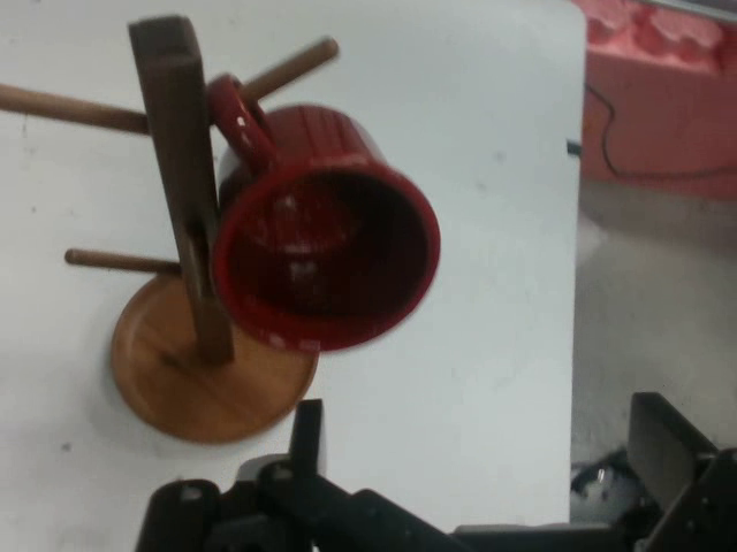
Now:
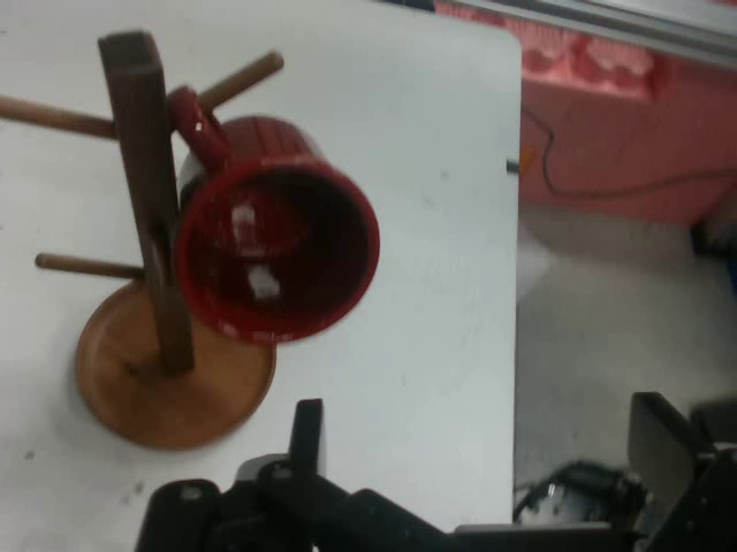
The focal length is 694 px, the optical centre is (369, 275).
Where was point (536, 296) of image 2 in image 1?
[585, 278]
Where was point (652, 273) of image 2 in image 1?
[710, 256]
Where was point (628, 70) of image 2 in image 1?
[694, 42]
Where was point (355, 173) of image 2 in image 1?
[403, 154]
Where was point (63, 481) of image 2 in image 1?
[99, 475]
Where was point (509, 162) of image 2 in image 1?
[570, 144]
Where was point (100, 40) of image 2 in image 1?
[131, 26]
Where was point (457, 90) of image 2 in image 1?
[514, 65]
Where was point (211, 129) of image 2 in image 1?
[254, 123]
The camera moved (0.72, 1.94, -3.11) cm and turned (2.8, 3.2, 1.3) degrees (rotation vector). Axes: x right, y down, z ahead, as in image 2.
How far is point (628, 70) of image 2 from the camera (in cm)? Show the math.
Same point in image 1: (694, 42)
Lens distortion: small
Without the rotation = (694, 42) rotated by (-2.8, -3.2, -1.3) degrees = (639, 78)
Disparity in x = 639 - 628 = 11 px
Pixels from centre = 639 - 369 = 270 px
Depth = (focal length * move right - pixels from centre * move ahead) / disparity = (694 * 0.72 - 270 * (-3.11)) / 11 = (499.68 - (-839.7)) / 11 = 1339.38 / 11 = 121.8 cm
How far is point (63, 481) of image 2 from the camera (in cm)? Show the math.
Same point in image 1: (99, 475)
Lens distortion: small
Without the rotation = (99, 475) rotated by (-2.8, -3.2, -1.3) degrees = (54, 524)
Disparity in y = 524 - 481 = 43 px
Pixels from centre = 524 - 275 = 249 px
Depth = (focal length * move down - pixels from centre * move ahead) / disparity = (694 * 1.94 - 249 * (-3.11)) / 43 = (1346.36 - (-774.39)) / 43 = 2120.75 / 43 = 49.3 cm
